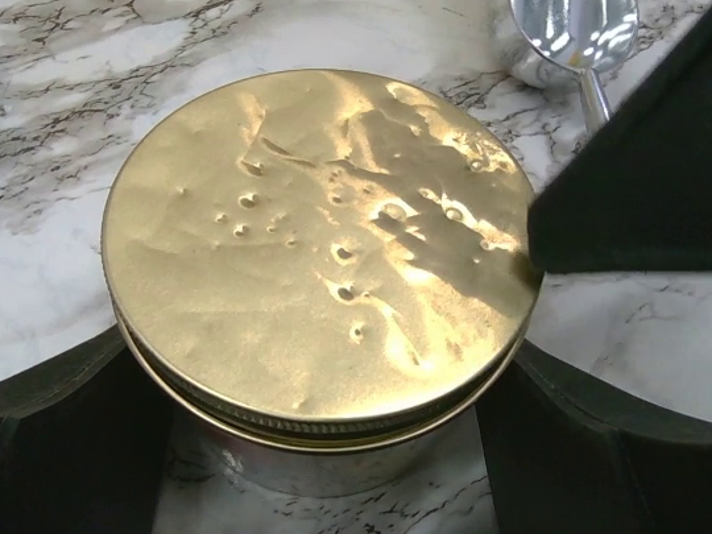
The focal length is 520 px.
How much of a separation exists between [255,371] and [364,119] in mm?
59

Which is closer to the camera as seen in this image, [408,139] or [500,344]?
[500,344]

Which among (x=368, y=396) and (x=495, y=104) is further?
(x=495, y=104)

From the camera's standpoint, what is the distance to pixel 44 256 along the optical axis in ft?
0.521

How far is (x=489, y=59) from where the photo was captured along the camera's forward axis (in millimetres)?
233

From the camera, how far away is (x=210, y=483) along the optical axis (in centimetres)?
13.0

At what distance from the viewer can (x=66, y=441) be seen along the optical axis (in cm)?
8.4

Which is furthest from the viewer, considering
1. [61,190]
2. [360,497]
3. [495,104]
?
[495,104]

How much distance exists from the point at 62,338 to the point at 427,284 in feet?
0.367

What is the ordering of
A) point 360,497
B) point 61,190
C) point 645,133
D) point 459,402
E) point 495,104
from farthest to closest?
1. point 495,104
2. point 61,190
3. point 360,497
4. point 459,402
5. point 645,133

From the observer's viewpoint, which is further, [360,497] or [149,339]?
[360,497]

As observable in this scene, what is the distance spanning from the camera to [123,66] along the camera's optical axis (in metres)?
0.207

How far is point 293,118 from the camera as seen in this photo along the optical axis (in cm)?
11.0

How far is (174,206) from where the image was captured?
0.314 ft

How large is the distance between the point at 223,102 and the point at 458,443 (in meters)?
0.105

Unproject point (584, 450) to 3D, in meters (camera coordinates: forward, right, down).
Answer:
(0.075, 0.033, 0.027)

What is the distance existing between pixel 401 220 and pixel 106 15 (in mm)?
201

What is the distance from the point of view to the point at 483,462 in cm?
13.9

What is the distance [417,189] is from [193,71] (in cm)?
14.8

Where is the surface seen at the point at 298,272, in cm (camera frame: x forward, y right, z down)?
(9.1, -1.0, 0.1)

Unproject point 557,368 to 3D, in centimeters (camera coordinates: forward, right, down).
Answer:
(10.2, 4.0, 2.0)

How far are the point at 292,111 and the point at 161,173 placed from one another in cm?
3.0

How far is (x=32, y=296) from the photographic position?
152mm
